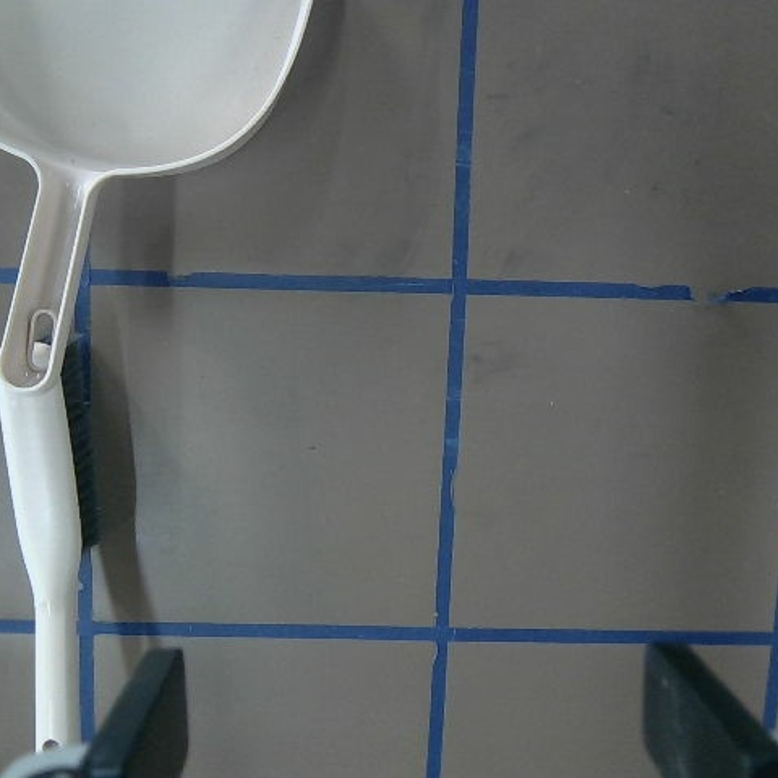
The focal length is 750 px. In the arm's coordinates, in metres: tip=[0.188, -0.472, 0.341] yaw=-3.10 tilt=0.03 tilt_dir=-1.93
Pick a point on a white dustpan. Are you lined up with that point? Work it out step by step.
White dustpan: at (98, 89)
Spot straight below the gripper: (369, 442)
Offset right in the picture ≈ -0.166 m
Offset up in the picture ≈ 0.226 m
Picture right, in the arm's axes = (cos(yaw), sin(yaw)) = (cos(-3.10), sin(-3.10)) = (-0.999, -0.042)
Picture up, in the arm's axes = (-sin(yaw), cos(yaw)) = (0.042, -0.999)
Move = offset right × picture right + offset up × picture up = -0.166 × (-0.999, -0.042) + 0.226 × (0.042, -0.999) = (0.175, -0.219) m
Goal = tip + move = (0.188, -0.472) + (0.175, -0.219) = (0.363, -0.691) m
Distance to move = √(0.175² + (-0.219)²) = 0.280 m
Lined up (within 0.02 m)? 0.280 ≥ 0.02, so no
